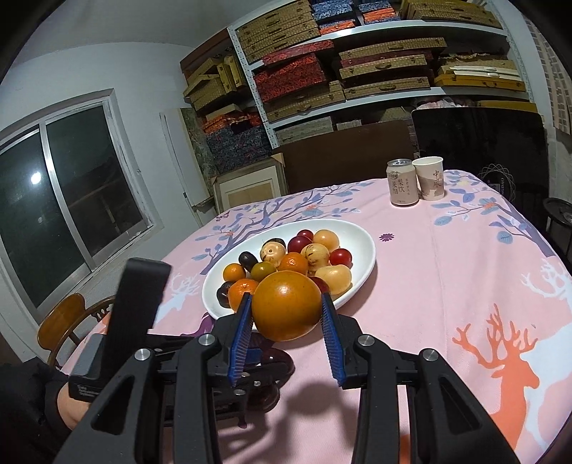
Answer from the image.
Q1. Supposing the image were spun a quarter turn four times, would the paper cup lie to the left or right of the orange at column 286, row 300?
A1. right

Q2. If a scanner swept across the photo starting from its right edge, which would it reach first, the paper cup or the dark fruit at column 247, row 260?
A2. the paper cup

